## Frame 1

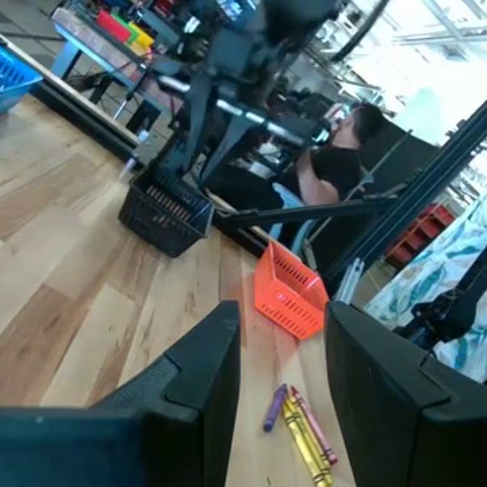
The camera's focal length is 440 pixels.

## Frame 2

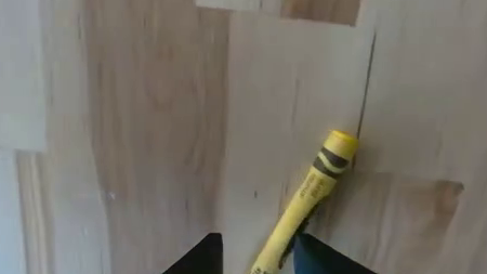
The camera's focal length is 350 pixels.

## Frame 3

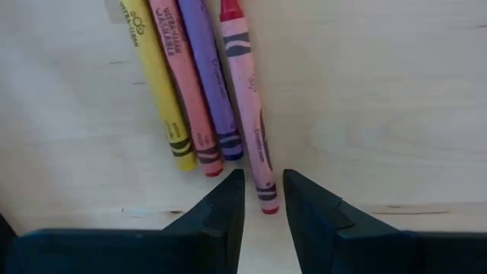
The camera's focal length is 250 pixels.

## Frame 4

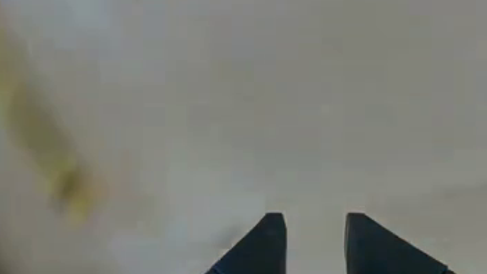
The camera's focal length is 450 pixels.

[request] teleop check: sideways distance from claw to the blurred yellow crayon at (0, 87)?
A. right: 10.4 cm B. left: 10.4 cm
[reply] B
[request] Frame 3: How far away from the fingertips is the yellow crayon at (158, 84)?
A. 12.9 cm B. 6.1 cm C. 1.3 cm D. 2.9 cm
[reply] B
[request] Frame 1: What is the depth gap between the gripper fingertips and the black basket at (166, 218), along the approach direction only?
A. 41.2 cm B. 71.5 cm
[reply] A
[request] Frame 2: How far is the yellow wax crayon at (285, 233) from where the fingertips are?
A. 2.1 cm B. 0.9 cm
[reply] B
